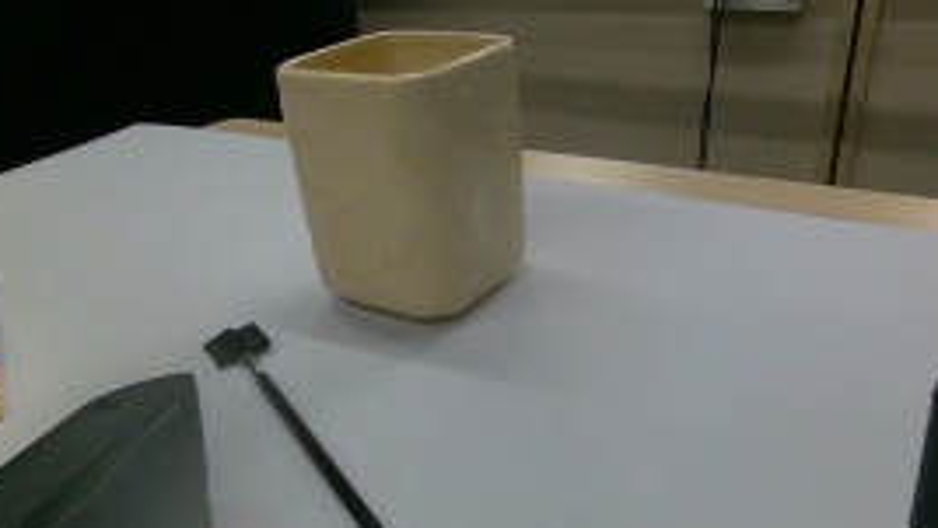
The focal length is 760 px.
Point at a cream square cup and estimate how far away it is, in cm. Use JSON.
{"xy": [397, 99], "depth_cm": 28.4}
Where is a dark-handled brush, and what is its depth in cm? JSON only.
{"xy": [239, 344], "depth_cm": 33.5}
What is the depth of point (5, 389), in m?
0.33
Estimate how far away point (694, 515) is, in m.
0.23
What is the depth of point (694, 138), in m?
1.51
